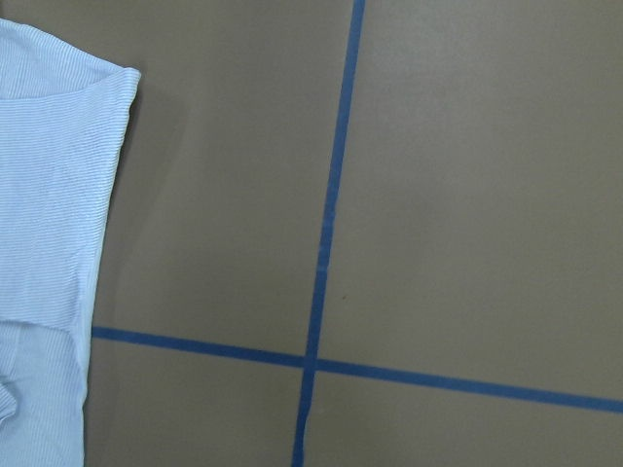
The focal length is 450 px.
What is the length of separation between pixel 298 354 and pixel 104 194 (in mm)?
209

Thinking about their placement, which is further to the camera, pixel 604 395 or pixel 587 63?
pixel 587 63

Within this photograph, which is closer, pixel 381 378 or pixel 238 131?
pixel 381 378

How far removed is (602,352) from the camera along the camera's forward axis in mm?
352

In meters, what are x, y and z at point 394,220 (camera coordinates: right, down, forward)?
(0.068, -0.010, 0.373)

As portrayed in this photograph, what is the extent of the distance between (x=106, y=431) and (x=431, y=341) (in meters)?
0.276

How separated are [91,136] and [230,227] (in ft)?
0.453

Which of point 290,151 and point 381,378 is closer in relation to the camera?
point 381,378

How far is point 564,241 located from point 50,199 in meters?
0.435

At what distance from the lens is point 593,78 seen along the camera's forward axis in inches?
14.78

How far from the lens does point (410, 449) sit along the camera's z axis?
0.353 m

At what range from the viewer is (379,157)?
1.245 feet

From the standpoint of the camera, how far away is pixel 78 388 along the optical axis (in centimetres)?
37.3

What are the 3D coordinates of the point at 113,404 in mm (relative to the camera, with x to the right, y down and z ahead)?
(-165, 143, 372)

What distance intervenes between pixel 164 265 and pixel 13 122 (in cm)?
19.6

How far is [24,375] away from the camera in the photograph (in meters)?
0.376

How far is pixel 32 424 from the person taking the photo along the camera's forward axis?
0.371 meters

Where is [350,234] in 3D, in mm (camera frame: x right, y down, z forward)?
(32, 2, 374)

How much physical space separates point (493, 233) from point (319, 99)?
183 mm

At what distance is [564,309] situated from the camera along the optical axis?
1.173ft

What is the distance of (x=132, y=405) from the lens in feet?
1.217
